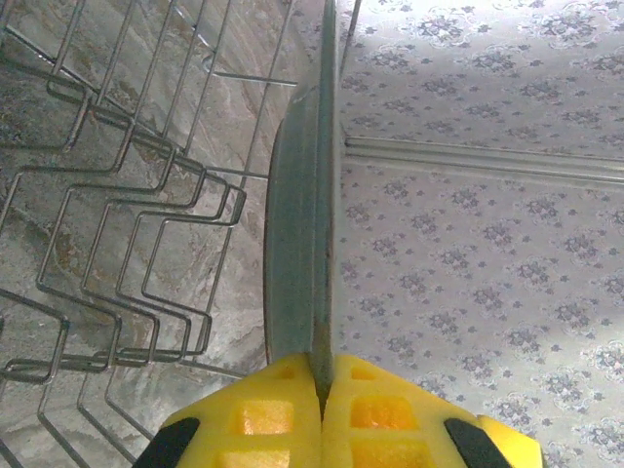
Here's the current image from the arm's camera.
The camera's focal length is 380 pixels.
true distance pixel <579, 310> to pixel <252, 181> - 23 in
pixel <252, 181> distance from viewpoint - 16 in
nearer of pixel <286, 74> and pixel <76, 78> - pixel <76, 78>
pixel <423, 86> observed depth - 22 in
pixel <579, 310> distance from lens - 24 in
